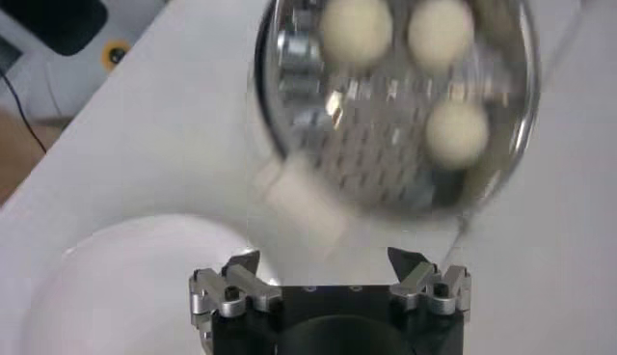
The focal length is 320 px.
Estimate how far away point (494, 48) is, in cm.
37.3
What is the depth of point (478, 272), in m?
0.514
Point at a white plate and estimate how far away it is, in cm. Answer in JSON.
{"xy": [110, 310], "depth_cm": 40.2}
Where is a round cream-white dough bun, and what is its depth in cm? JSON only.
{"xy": [357, 25], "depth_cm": 30.3}
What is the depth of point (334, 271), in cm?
50.4
